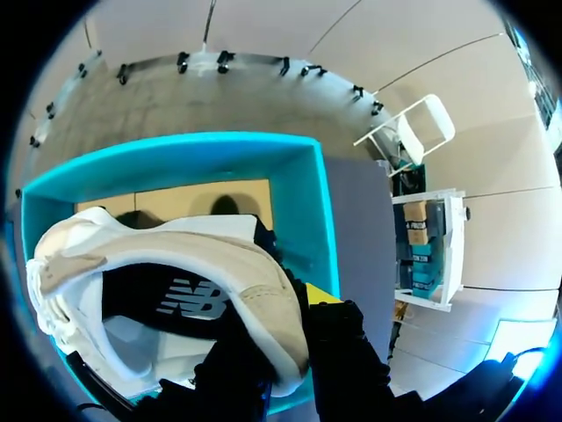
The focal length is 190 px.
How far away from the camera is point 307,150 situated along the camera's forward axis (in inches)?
6.74

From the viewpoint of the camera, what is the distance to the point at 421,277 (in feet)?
3.50

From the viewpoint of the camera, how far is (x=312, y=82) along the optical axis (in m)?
1.31

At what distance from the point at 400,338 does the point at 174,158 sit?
2267 mm

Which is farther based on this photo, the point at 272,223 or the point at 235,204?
the point at 272,223

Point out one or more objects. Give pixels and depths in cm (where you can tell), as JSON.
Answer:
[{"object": "shoebox wall", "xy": [303, 203], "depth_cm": 19.4}, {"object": "lifted sneaker", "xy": [176, 263]}]

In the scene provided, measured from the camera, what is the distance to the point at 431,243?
1.02m

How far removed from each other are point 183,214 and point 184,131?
968mm

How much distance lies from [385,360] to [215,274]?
25.87 inches

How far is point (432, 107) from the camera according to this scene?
0.97 meters

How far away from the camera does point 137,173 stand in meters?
0.14

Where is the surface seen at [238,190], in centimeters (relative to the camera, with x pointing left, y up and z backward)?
(8.1, 3.8, -26.2)

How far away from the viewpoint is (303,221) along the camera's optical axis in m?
0.20

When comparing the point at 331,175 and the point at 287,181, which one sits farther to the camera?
the point at 331,175

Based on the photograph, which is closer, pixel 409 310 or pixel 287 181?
pixel 287 181

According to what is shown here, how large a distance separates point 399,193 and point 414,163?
0.43m

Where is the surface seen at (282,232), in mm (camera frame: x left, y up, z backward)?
(15, -22, -256)

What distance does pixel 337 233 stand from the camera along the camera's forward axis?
0.34 metres
